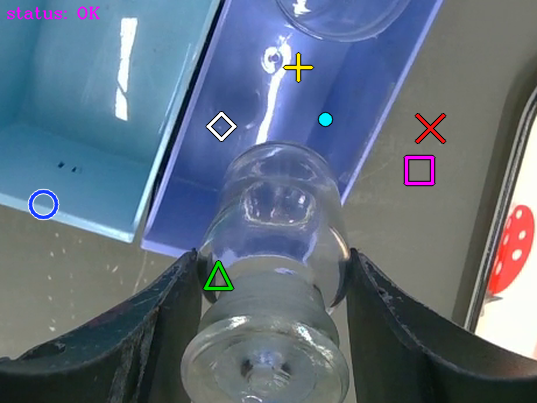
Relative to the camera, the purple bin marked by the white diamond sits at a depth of 9.7 in.
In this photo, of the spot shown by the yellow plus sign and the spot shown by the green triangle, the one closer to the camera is the spot shown by the green triangle.
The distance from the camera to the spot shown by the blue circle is 6.8 in.
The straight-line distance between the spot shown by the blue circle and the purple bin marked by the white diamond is 4.0 in.
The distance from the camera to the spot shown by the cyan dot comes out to 9.3 in.
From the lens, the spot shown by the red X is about 10.3 in away.
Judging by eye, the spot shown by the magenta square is 10.6 in from the camera.
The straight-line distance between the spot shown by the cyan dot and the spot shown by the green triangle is 5.2 in.
